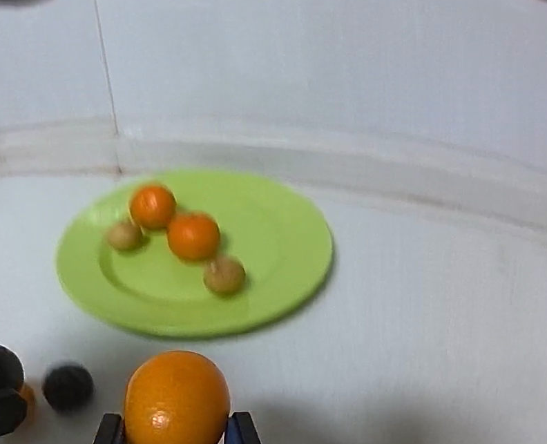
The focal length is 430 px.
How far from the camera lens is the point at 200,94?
426 millimetres

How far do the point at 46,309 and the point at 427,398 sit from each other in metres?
0.27

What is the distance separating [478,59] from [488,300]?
8.90 inches

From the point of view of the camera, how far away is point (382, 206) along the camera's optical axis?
0.42m

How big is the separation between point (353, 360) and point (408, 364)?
1.49 inches

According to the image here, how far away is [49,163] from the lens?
0.47 meters

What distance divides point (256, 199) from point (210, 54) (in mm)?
156

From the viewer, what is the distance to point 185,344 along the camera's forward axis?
0.26 m

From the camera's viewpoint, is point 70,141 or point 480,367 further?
point 70,141

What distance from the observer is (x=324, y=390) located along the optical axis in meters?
0.23

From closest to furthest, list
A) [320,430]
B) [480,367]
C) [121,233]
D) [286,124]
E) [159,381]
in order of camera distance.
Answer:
[159,381]
[320,430]
[480,367]
[121,233]
[286,124]

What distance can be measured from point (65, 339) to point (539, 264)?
42.6cm

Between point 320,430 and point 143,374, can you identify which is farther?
point 320,430

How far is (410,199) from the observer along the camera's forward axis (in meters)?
0.44

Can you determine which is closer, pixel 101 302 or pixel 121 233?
pixel 101 302

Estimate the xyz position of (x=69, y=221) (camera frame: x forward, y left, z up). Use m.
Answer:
(0.381, 0.196, 0.006)

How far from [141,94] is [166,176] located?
102 millimetres

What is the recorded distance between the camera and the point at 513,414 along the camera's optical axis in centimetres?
22.3

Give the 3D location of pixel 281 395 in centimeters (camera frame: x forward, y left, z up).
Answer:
(23.0, -0.7, -9.8)

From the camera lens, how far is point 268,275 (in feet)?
1.00

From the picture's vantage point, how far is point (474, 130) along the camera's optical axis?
1.323ft

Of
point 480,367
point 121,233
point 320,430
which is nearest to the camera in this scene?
point 320,430

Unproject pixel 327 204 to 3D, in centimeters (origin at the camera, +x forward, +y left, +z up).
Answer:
(41.8, -5.3, 1.8)
